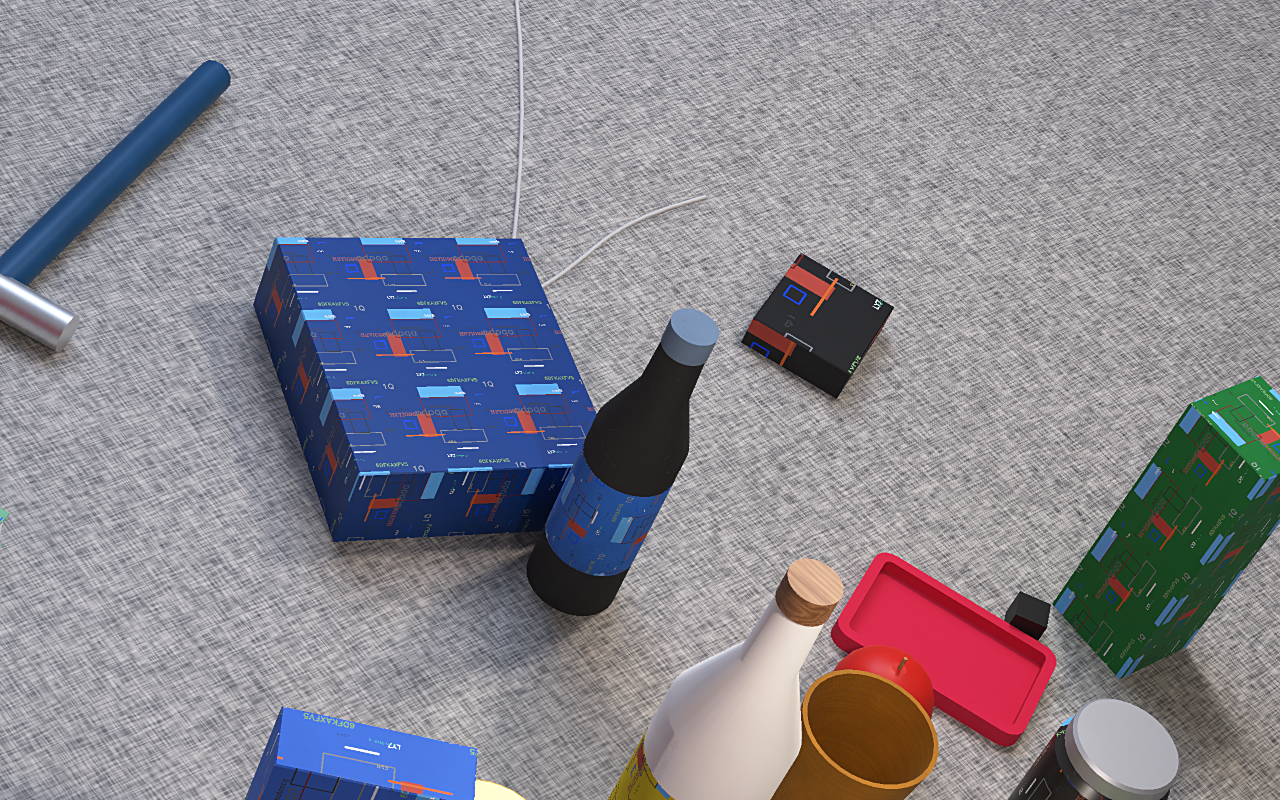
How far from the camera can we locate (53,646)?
1.524 meters

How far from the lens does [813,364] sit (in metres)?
1.894

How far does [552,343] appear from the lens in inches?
68.76

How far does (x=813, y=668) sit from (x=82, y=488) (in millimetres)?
474

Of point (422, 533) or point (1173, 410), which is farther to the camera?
point (1173, 410)

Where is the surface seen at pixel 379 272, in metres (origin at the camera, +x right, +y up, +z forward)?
(-0.170, 0.083, 1.738)

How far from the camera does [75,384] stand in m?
1.669

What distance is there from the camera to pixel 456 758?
132.3cm

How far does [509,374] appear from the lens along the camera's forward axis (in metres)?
1.712

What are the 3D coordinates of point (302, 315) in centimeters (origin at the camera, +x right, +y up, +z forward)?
(-21.3, 5.3, 168.8)

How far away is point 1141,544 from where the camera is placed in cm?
175.5

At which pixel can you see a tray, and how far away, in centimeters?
(950, 647), 176.3 centimeters

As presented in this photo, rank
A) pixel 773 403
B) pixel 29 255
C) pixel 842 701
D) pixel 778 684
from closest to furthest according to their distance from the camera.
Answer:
pixel 778 684
pixel 842 701
pixel 29 255
pixel 773 403

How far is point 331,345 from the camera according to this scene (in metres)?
1.676

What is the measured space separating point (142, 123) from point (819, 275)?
49.8cm

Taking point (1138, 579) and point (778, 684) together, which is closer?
point (778, 684)

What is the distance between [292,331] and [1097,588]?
563 millimetres

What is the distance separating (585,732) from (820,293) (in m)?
0.458
